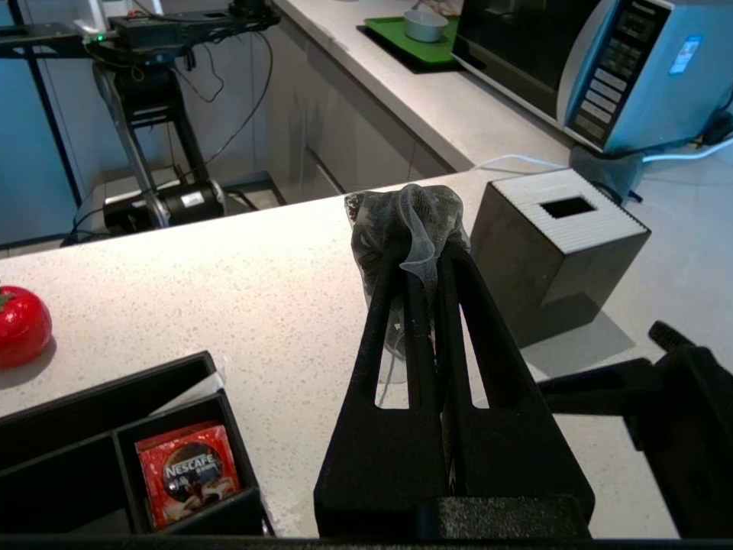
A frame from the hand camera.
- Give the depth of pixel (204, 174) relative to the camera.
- around 55.9 in
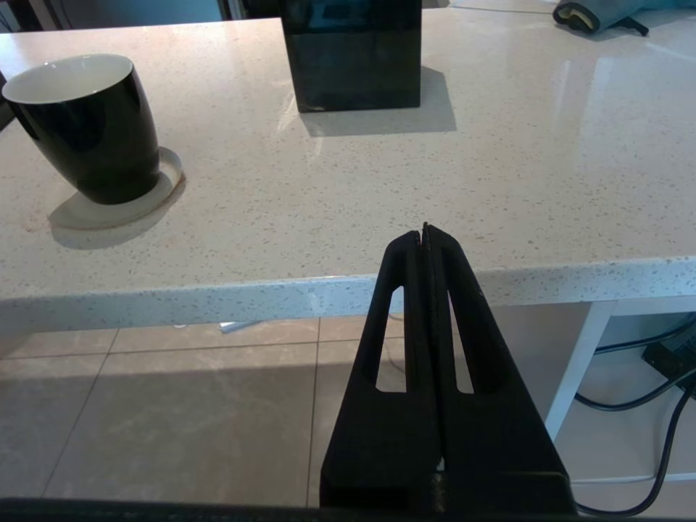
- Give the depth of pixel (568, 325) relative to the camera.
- around 13.1 in
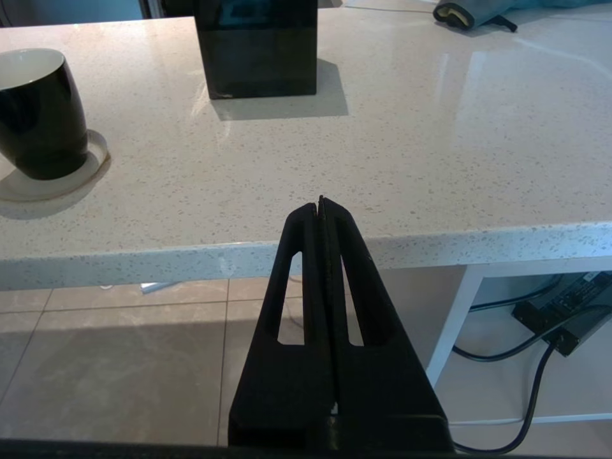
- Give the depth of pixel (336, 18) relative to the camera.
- around 24.7 in
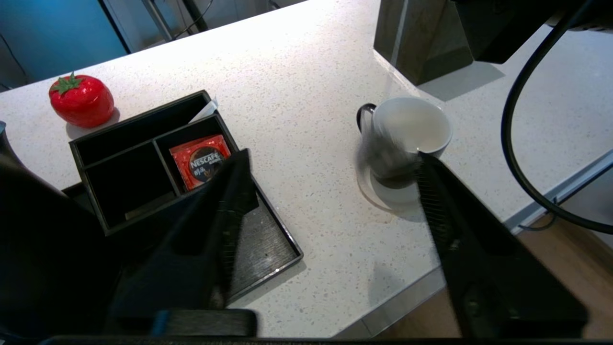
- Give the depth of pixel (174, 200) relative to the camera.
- around 13.5 in
